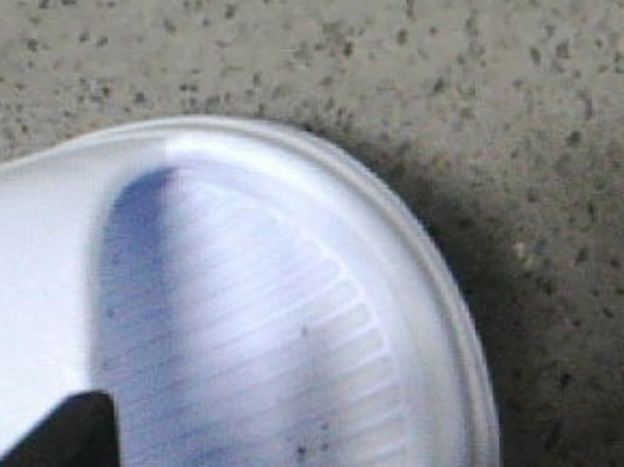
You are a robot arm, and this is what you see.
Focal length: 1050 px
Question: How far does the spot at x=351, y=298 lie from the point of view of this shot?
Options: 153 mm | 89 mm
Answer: 153 mm

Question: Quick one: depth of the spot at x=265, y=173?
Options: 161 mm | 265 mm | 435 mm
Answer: 161 mm

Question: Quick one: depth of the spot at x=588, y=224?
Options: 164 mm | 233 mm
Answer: 164 mm

